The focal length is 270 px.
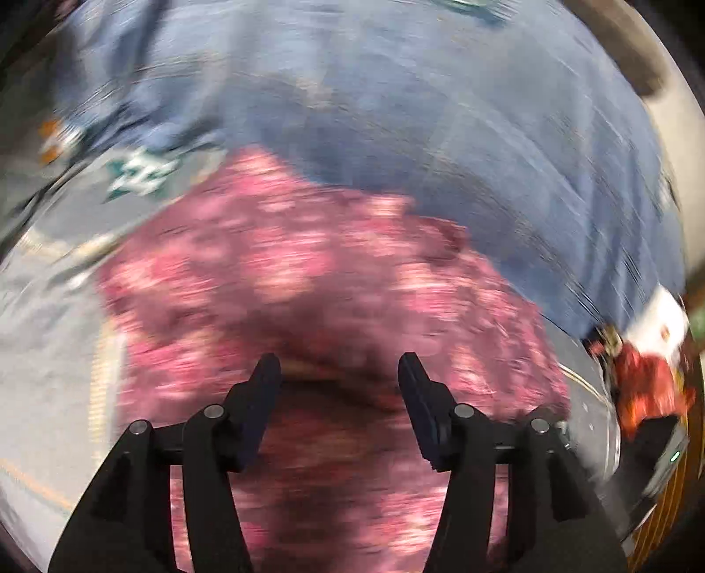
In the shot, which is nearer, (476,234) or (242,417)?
(242,417)

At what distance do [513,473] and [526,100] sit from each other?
0.353 metres

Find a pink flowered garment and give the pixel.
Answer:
(309, 282)

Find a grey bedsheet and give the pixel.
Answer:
(44, 353)

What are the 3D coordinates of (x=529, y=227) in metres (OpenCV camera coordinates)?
(0.264, -0.087, 0.307)

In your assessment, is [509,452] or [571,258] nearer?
[509,452]

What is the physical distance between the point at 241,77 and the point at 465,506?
0.354 meters

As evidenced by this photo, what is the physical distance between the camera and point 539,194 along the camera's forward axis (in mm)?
273

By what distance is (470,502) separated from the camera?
0.041 meters

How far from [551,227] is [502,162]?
0.133 m

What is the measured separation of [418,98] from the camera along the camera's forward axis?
0.226m

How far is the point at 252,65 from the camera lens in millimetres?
204

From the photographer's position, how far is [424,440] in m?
0.076

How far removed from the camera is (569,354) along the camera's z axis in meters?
0.379

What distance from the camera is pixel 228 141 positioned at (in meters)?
0.268

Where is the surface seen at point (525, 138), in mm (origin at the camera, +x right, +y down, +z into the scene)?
(221, -182, 233)

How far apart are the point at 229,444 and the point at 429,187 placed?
0.316 m

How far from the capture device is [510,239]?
0.325 m

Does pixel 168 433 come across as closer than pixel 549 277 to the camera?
Yes
